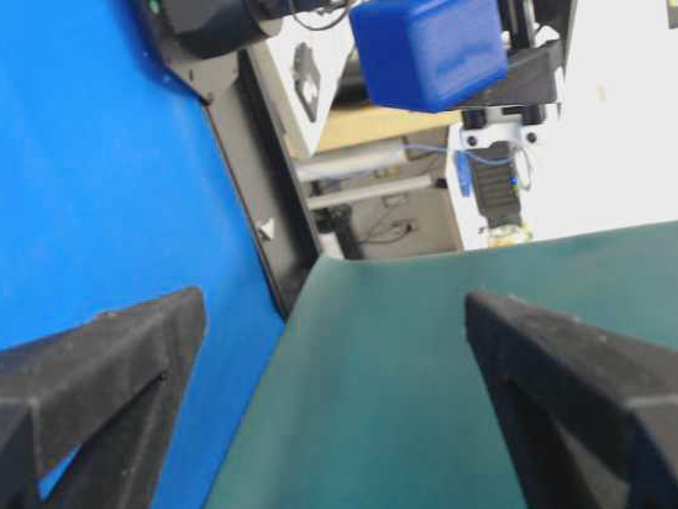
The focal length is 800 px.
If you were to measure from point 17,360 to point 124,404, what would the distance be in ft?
0.063

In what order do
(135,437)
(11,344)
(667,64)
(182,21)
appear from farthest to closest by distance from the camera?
(667,64) > (182,21) > (11,344) > (135,437)

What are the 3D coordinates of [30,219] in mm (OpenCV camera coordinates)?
(-196, -22, 513)

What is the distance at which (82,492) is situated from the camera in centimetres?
12.1

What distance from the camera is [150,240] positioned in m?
0.639

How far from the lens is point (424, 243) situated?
8.217 ft

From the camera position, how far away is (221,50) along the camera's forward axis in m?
0.717

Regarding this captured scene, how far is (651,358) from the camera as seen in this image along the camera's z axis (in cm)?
10.9

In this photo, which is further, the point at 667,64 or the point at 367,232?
the point at 367,232

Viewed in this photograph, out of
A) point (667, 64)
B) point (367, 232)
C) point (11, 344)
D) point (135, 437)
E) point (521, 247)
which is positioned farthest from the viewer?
point (367, 232)

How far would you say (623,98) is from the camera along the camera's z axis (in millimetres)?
2157

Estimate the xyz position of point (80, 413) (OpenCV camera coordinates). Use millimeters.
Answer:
(-33, 20, 104)

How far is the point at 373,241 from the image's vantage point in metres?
2.533

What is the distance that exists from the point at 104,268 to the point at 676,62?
6.323ft

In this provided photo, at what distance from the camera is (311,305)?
869mm

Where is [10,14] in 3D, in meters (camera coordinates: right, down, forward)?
(-0.210, -0.154, 0.519)

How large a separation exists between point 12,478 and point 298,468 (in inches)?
23.63

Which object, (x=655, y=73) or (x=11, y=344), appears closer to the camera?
(x=11, y=344)

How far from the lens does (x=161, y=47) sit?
667 mm

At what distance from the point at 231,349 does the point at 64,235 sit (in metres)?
0.233

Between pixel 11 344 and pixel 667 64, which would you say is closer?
pixel 11 344

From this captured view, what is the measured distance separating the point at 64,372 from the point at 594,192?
227.9 centimetres

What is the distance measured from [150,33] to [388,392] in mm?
370
